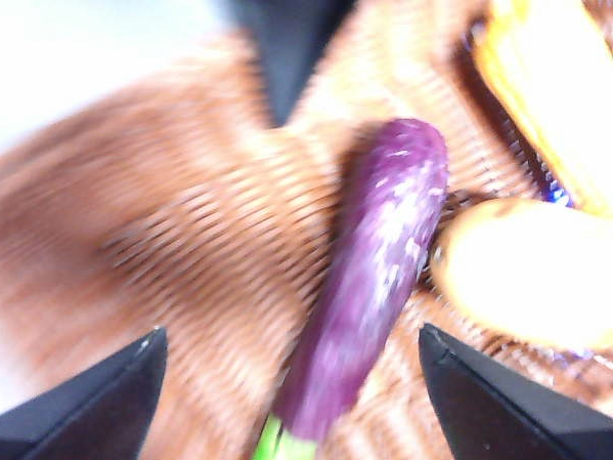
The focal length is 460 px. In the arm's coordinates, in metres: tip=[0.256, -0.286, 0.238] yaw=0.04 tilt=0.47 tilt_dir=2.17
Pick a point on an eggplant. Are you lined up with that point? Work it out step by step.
Eggplant: at (374, 276)
Where the gripper would land: (327, 319)
Offset right in the picture ≈ 0.018 m
Offset up in the picture ≈ 0.017 m
Picture right, in the arm's axes = (cos(yaw), sin(yaw)) = (cos(0.04), sin(0.04)) = (0.999, 0.040)
Picture up, in the arm's axes = (-sin(yaw), cos(yaw)) = (-0.040, 0.999)
Move = offset right × picture right + offset up × picture up = 0.018 × (0.999, 0.040) + 0.017 × (-0.040, 0.999) = (0.017, 0.018) m
Target = tip + move = (0.256, -0.286) + (0.017, 0.018) = (0.273, -0.268) m
Length of the move = √(0.017² + 0.018²) = 0.025 m
Lined up (within 0.02 m)? 0.025 ≥ 0.02, so no
